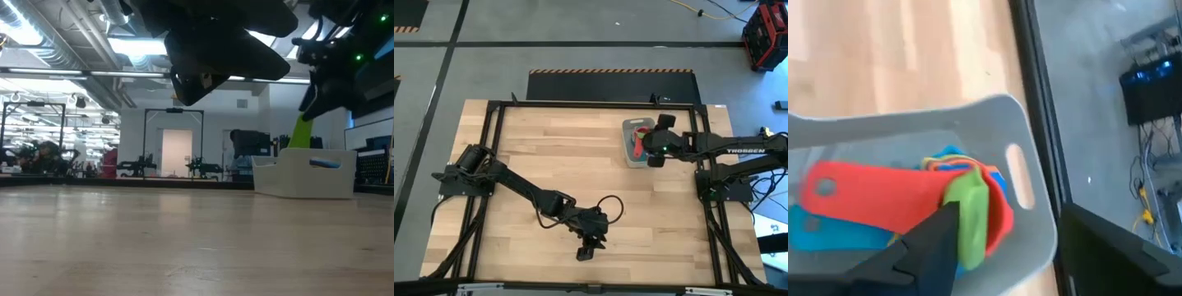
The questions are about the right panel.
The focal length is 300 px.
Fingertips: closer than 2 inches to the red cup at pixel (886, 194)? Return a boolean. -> false
